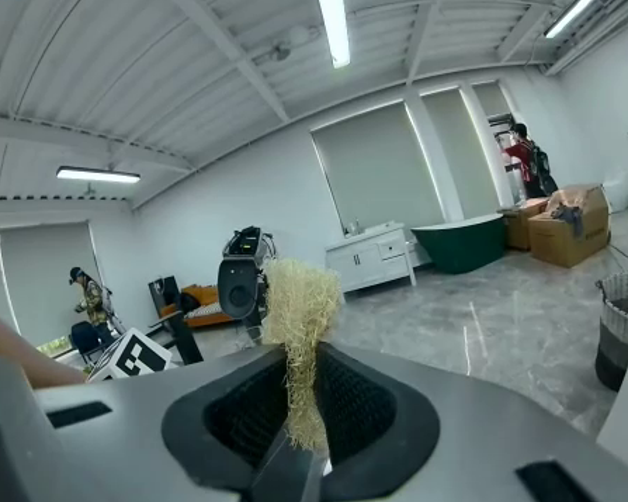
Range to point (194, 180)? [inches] Depth: 136.7 in.
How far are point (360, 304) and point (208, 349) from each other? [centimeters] Best guess: 196.8 cm.
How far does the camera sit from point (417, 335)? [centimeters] Maybe 156.3 cm.
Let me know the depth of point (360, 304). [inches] It's about 100.3 in away.
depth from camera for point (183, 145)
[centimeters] Looks like 275.2 cm.
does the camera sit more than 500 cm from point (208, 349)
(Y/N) N
